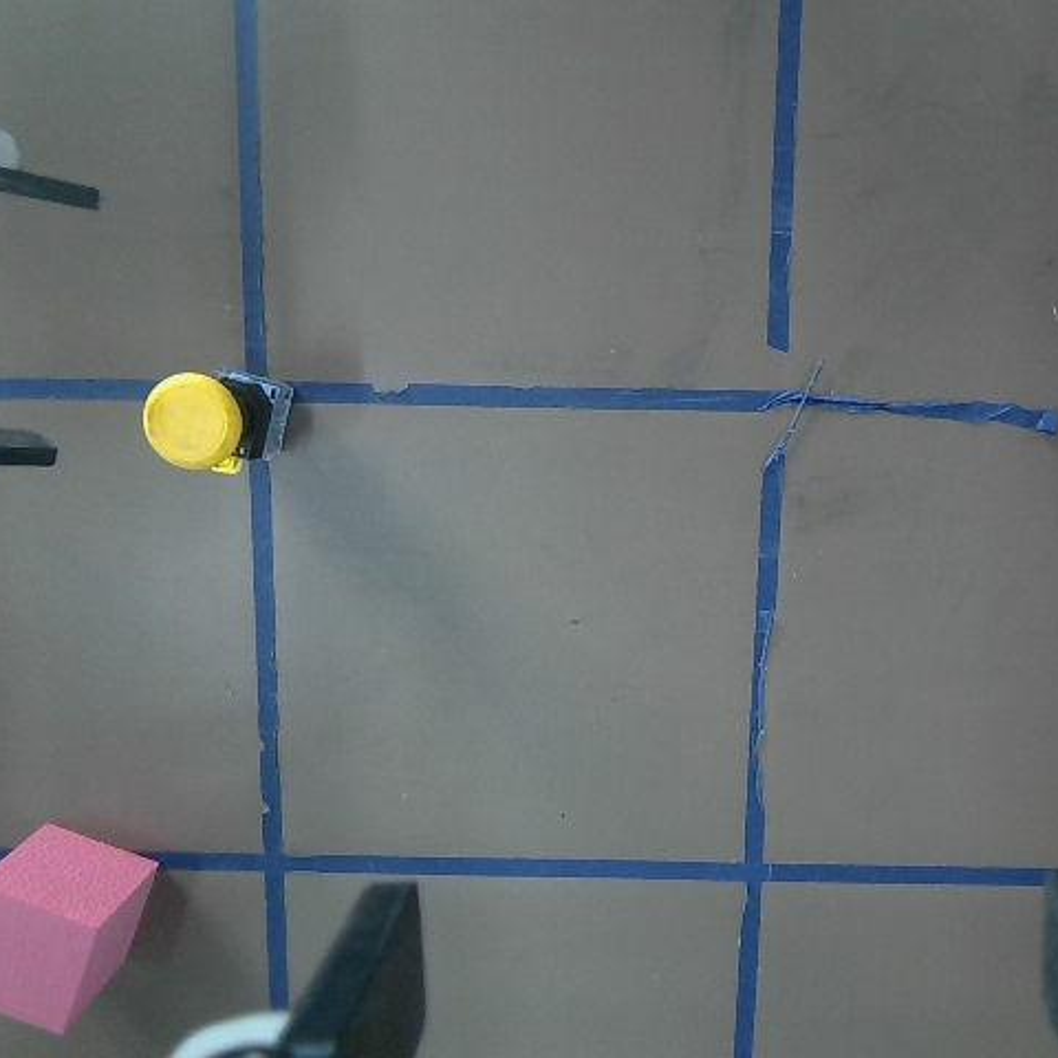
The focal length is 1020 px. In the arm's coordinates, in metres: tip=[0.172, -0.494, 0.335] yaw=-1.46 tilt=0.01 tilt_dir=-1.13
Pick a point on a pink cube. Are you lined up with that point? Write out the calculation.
Pink cube: pixel (51, 920)
Spot straight below the gripper: (675, 582)
Error right in the image ≈ -0.285 m
Error up in the image ≈ -0.138 m
Image right, in the arm's axes = (cos(yaw), sin(yaw)) = (cos(-1.46), sin(-1.46)) = (0.111, -0.994)
Image up, in the arm's axes = (-sin(yaw), cos(yaw)) = (0.994, 0.111)
Move = error right × image right + error up × image up = -0.285 × (0.111, -0.994) + (-0.138) × (0.994, 0.111) = (-0.169, 0.268) m
Goal = tip + move = (0.172, -0.494) + (-0.169, 0.268) = (0.003, -0.226) m
Length of the move = √((-0.169)² + 0.268²) = 0.317 m
Lined up (within 0.02 m)? 0.317 ≥ 0.02, so no
